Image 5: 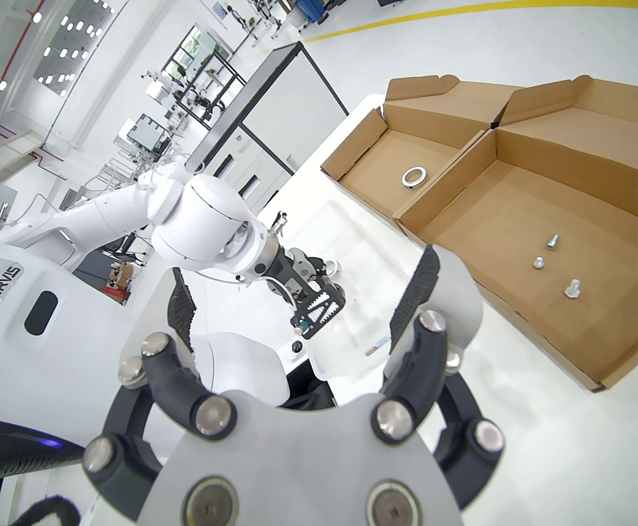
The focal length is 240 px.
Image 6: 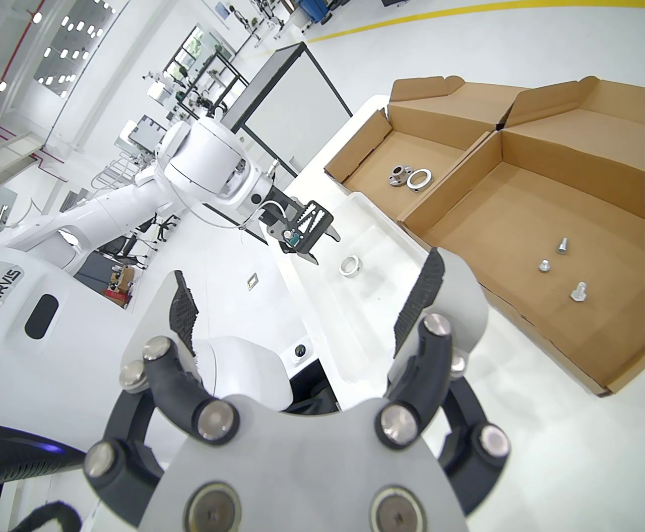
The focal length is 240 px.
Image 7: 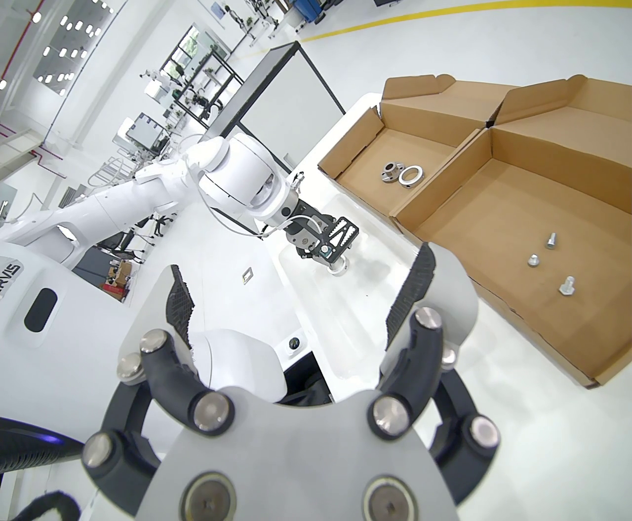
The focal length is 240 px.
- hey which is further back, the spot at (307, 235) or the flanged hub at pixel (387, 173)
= flanged hub at pixel (387, 173)
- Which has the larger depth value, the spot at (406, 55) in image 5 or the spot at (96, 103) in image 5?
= spot at (96, 103) in image 5
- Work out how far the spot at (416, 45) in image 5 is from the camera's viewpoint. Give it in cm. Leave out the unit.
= 194
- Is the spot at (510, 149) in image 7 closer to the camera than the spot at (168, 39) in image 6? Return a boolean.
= true
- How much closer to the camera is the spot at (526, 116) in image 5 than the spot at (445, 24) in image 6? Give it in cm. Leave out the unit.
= 148
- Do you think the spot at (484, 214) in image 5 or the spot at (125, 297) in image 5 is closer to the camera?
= spot at (484, 214) in image 5
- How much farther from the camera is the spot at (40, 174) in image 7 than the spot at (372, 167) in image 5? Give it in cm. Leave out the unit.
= 422
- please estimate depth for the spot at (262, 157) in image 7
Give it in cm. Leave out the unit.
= 33
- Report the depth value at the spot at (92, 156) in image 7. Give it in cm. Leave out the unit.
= 508
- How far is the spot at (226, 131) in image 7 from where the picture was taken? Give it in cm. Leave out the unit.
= 93
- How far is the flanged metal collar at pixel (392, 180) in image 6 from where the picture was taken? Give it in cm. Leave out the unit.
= 55
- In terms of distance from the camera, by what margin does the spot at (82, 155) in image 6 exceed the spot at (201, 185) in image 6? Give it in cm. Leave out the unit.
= 464
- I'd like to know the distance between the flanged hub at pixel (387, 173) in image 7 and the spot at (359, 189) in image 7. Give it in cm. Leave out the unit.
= 8
